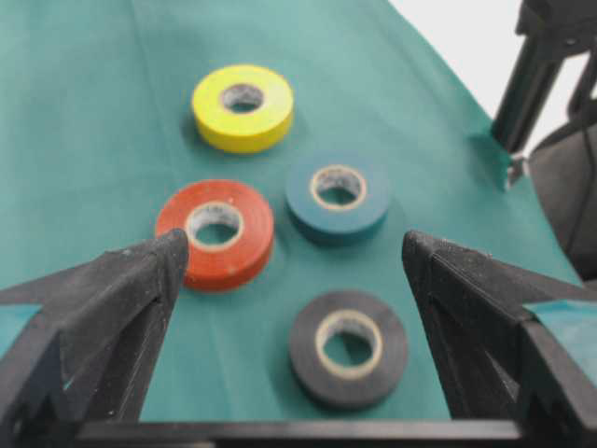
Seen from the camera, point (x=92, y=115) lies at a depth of 461 mm.
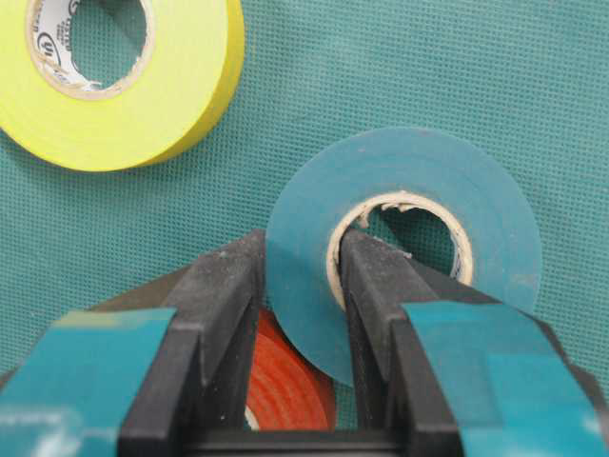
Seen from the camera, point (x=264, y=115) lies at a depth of 175 mm.
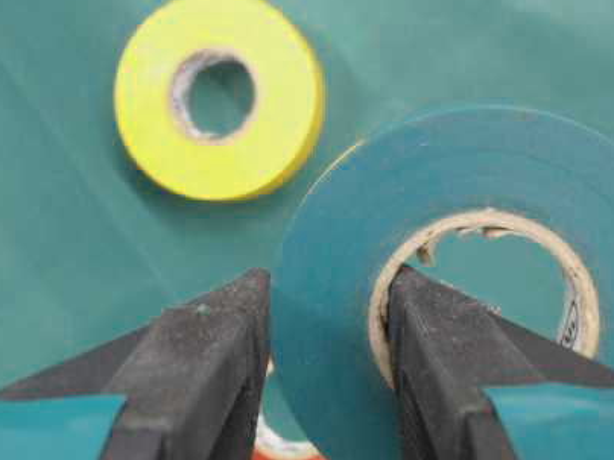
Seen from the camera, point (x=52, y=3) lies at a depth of 385 mm.
